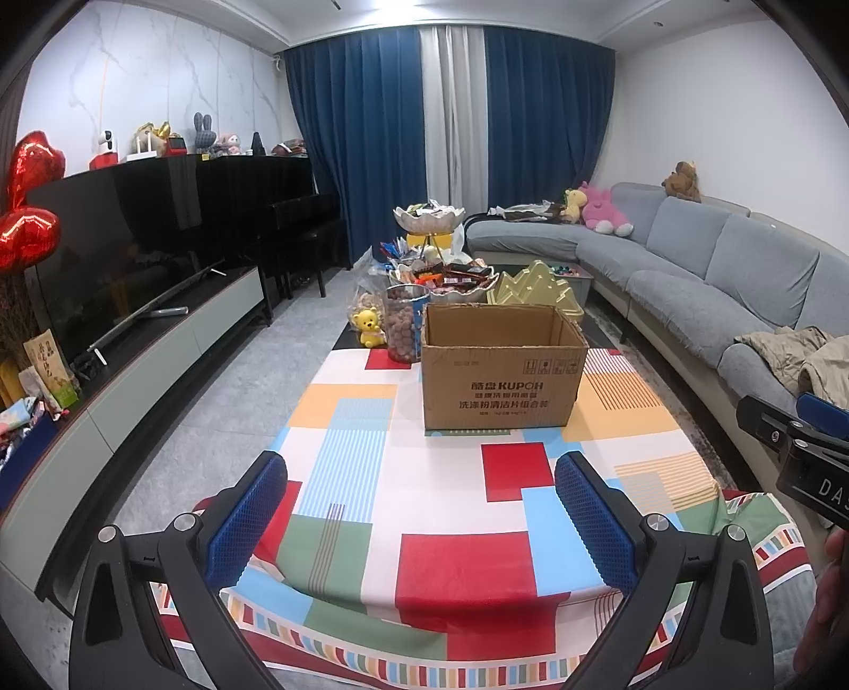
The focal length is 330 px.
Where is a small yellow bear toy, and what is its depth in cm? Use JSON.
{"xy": [366, 319], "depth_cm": 70.4}
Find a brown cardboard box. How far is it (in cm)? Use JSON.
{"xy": [496, 367], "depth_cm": 42.7}
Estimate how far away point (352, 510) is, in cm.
37.5
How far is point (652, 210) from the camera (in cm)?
174.7
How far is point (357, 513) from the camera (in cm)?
37.1
